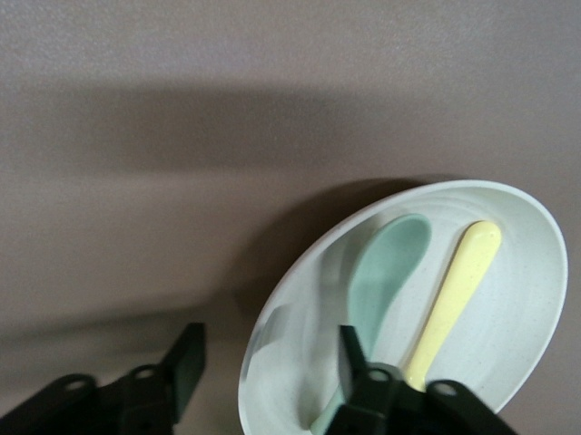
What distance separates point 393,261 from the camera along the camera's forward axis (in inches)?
6.61

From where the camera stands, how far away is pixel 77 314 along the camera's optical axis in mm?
147

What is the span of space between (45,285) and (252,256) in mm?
84

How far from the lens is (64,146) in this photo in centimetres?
12.4

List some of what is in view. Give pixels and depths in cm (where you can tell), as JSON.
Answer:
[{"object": "spoon", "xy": [390, 268], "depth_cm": 17.0}, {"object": "plate", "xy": [271, 317]}]

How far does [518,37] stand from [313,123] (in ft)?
0.372

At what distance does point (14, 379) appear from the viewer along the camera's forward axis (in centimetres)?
14.8

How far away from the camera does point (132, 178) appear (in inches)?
5.33

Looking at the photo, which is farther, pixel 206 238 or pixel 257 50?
pixel 206 238

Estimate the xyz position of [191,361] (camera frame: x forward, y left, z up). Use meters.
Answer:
(0.137, 0.040, -0.055)

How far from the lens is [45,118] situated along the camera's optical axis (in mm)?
120

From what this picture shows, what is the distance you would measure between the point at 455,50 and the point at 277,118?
0.297 ft

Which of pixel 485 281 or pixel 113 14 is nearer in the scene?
pixel 113 14

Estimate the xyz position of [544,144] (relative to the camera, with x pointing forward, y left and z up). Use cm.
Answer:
(20.2, -14.5, 4.5)

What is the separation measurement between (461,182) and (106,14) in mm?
151

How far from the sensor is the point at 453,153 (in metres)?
0.183

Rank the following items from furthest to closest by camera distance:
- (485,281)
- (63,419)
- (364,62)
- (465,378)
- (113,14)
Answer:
(465,378)
(485,281)
(364,62)
(113,14)
(63,419)

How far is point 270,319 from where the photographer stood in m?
0.175
